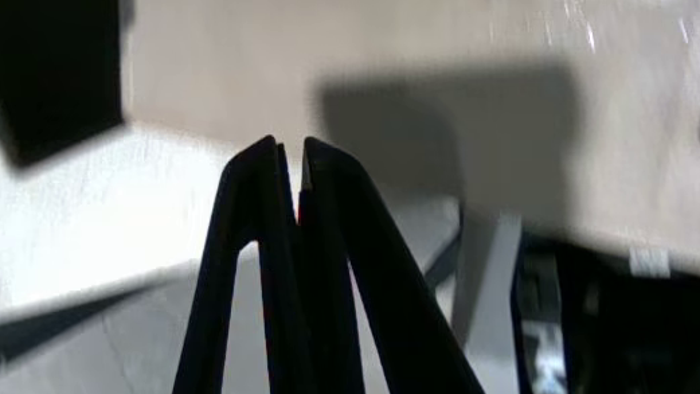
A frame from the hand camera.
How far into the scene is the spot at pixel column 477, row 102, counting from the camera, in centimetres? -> Close to 41.3 cm.
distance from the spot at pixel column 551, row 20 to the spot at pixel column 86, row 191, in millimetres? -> About 334 mm.
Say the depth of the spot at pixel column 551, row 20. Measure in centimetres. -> It's 38.4 cm away.
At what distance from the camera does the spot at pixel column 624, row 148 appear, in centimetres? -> Approximately 38.2 cm.
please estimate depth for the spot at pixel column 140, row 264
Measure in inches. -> I'd estimate 22.3 in.
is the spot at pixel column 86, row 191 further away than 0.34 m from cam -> yes
